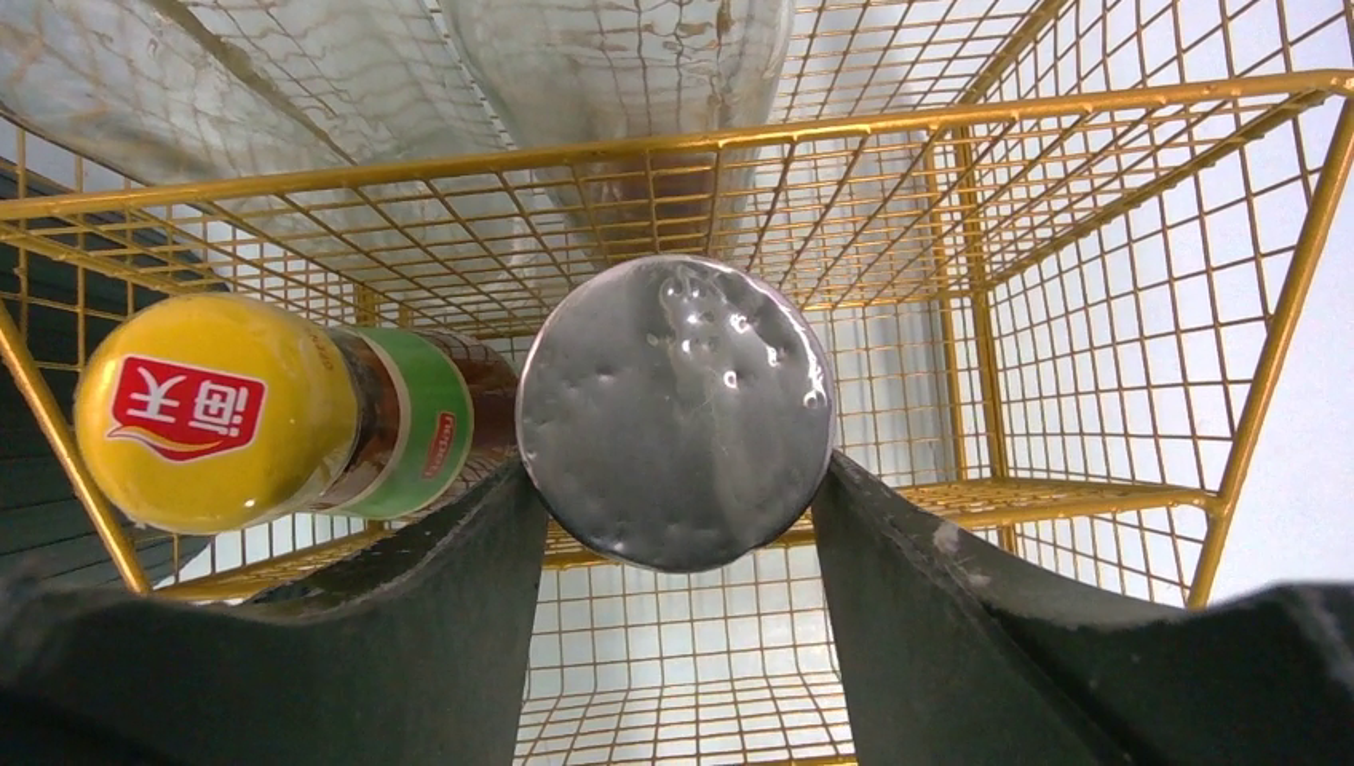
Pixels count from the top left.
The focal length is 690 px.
1. What's the actual width across the silver-lidded jar near (674, 391)?
1: 1.1 inches 2: 0.5 inches 3: 2.2 inches
3: 2.2 inches
2. Which of these two is further from the camera: the small bottle near (261, 415), the silver-lidded jar near (674, 391)?
1: the silver-lidded jar 2: the small bottle
1: the silver-lidded jar
